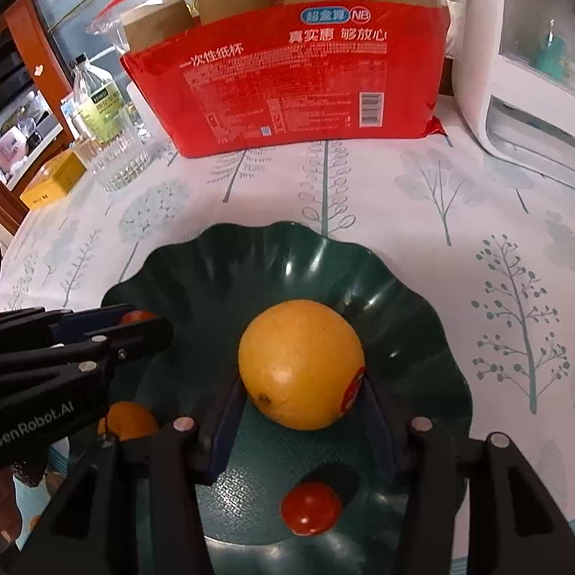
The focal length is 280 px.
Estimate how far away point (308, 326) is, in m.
0.10
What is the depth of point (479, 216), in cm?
18.0
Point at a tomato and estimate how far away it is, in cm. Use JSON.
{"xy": [312, 506], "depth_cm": 9.4}
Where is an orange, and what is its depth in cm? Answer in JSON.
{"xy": [299, 353], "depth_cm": 9.2}
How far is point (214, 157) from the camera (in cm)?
26.0
